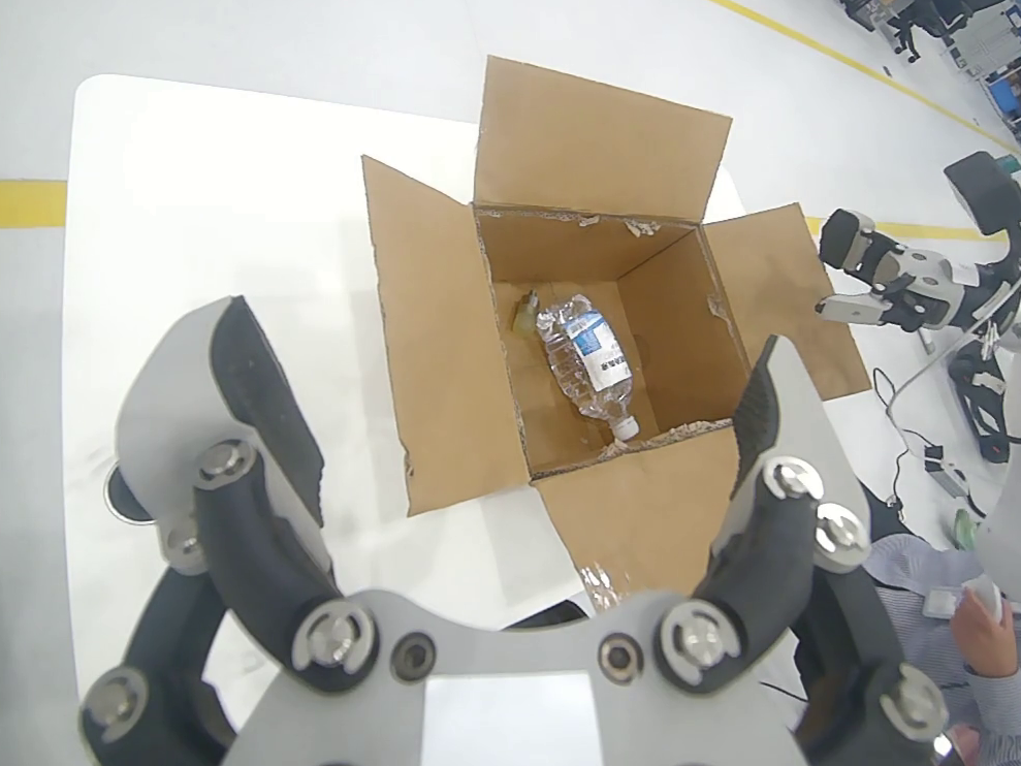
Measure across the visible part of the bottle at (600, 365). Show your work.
Physical size ≈ 8.3 cm
Edges: (560, 386), (623, 354)
Apparent size = √((623 - 560)² + (386 - 354)²) = 71 px
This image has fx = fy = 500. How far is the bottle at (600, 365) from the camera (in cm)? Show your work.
Distance from the camera = focal length · physical size / apparent size = 500 · 8.3 / 71 = 58.5 cm
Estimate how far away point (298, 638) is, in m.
0.062
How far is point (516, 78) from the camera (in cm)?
39.4
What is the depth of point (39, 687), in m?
0.666
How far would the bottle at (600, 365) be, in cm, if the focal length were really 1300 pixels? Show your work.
Distance from the camera = focal length · physical size / apparent size = 1300 · 8.3 / 71 = 152.0 cm
